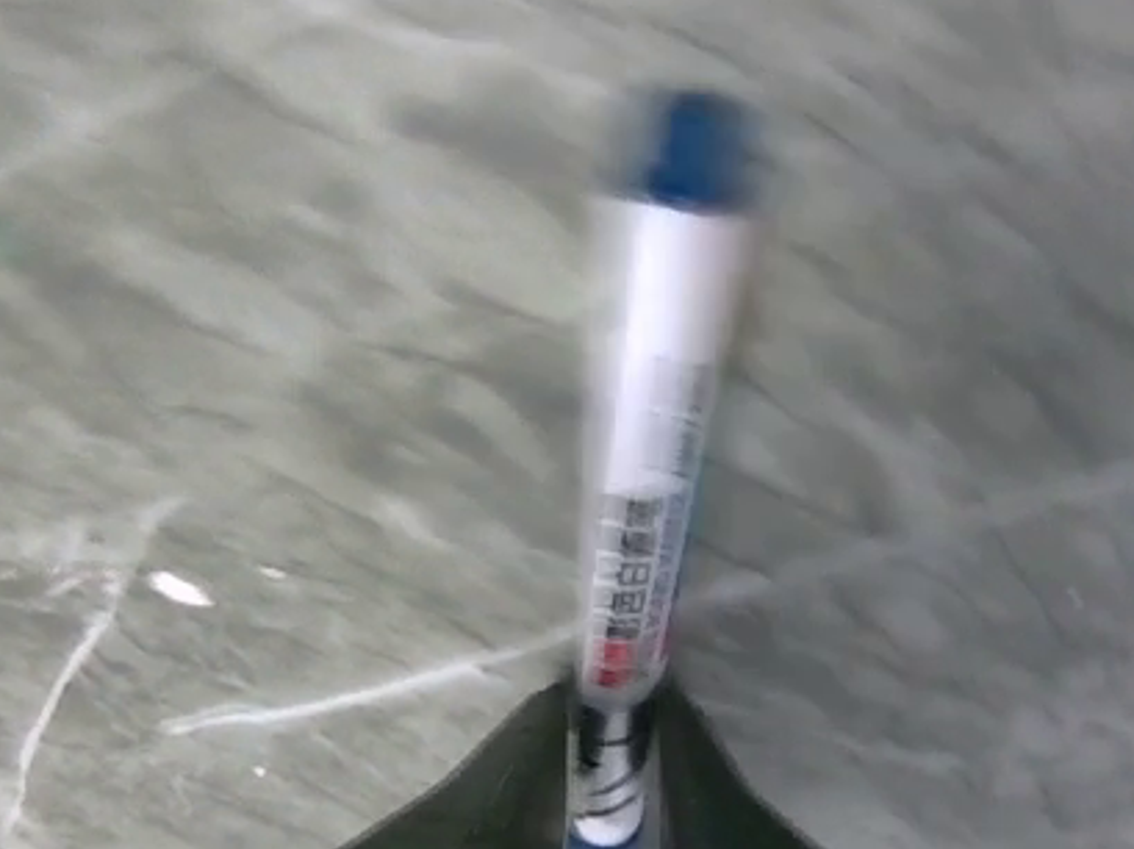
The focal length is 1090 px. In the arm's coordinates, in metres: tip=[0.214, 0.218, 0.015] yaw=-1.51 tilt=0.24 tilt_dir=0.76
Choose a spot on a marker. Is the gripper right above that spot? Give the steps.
Marker: at (677, 215)
Going straight down, the gripper lands at: (608, 712)
Offset right in the image ≈ 0.009 m
Offset up in the image ≈ 0.070 m
Image right, in the arm's axes = (cos(yaw), sin(yaw)) = (cos(-1.51), sin(-1.51)) = (0.061, -0.998)
Image up, in the arm's axes = (-sin(yaw), cos(yaw)) = (0.998, 0.061)
Move = offset right × image right + offset up × image up = 0.009 × (0.061, -0.998) + 0.070 × (0.998, 0.061) = (0.070, -0.005) m
New position = tip + move = (0.214, 0.218) + (0.070, -0.005) = (0.284, 0.213) m
Distance to move = √(0.070² + (-0.005)²) = 0.070 m
Lined up (within 0.02 m)? 0.070 ≥ 0.02, so no
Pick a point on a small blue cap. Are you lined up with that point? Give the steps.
Small blue cap: at (702, 159)
Going straight down, the gripper lands at: (608, 712)
Offset right in the image ≈ 0.012 m
Offset up in the image ≈ 0.075 m
Image right, in the arm's axes = (cos(yaw), sin(yaw)) = (cos(-1.51), sin(-1.51)) = (0.061, -0.998)
Image up, in the arm's axes = (-sin(yaw), cos(yaw)) = (0.998, 0.061)
Move = offset right × image right + offset up × image up = 0.012 × (0.061, -0.998) + 0.075 × (0.998, 0.061) = (0.076, -0.007) m
New position = tip + move = (0.214, 0.218) + (0.076, -0.007) = (0.290, 0.211) m
Distance to move = √(0.076² + (-0.007)²) = 0.076 m
Lined up (within 0.02 m)? 0.076 ≥ 0.02, so no
